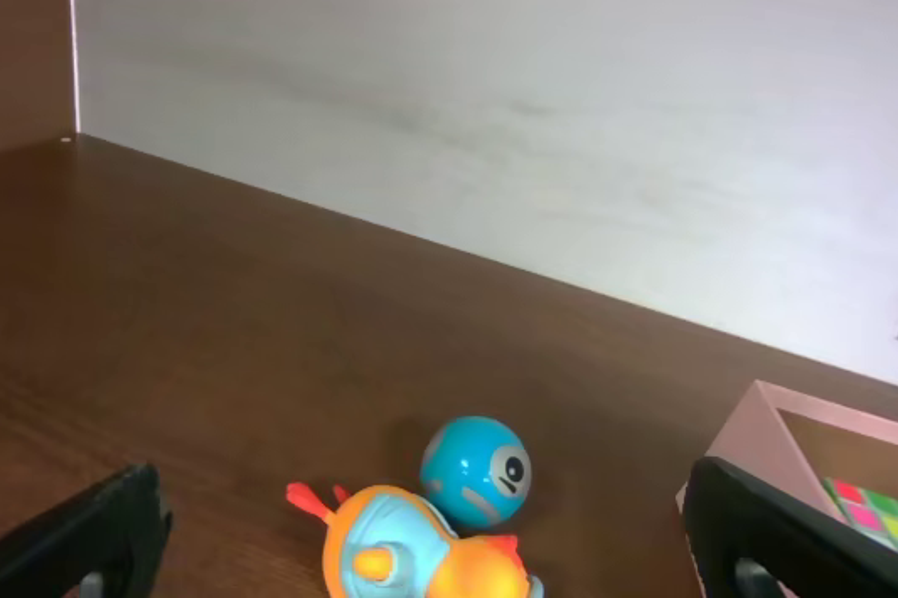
can u tell if the blue ball toy at [477, 472] is left or right of gripper Right
What two moves in the plane normal to the approach direction would put the TCP in line with the orange-and-blue duck toy at [415, 556]? No need to be exact. 0 inches to the left; 5 inches down
how far in front of the tool tip is the orange-and-blue duck toy at [415, 556], along the approach
No need to be exact. 3 inches
Please report the distance between the lens and the blue ball toy at [477, 472]. No need to be exact. 11 inches
